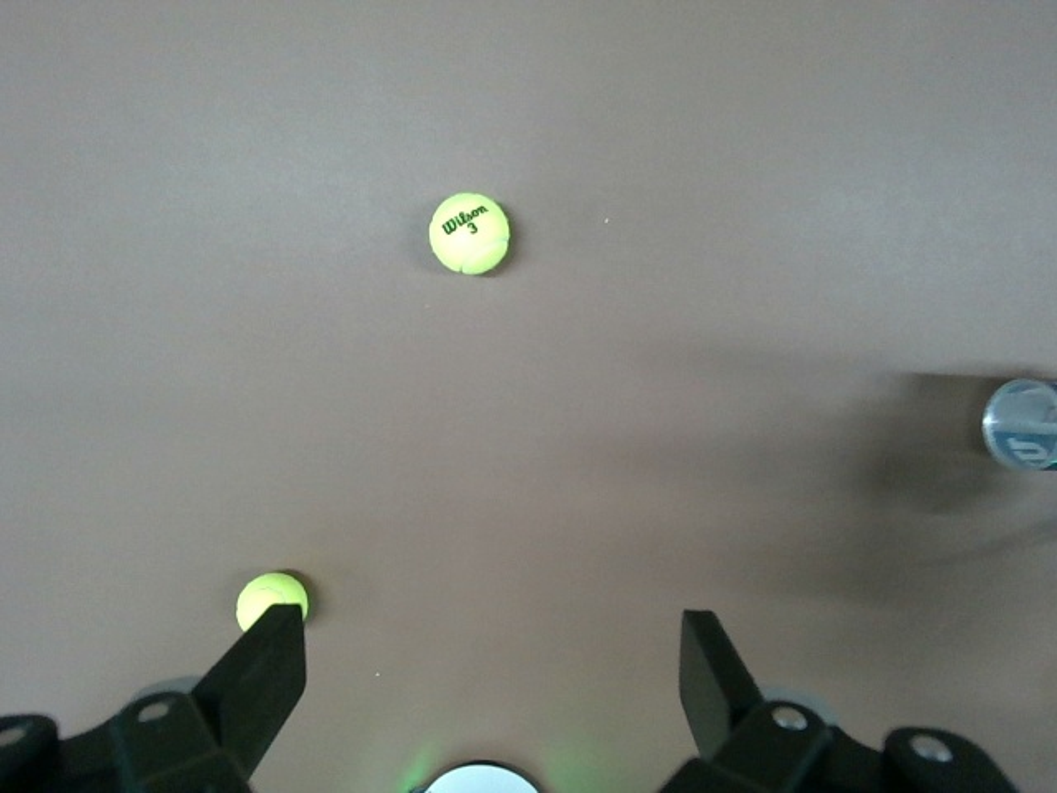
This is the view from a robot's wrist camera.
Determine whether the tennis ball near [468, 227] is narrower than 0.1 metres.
Yes.
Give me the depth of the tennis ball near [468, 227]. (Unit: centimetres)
Estimated at 53.6 centimetres.
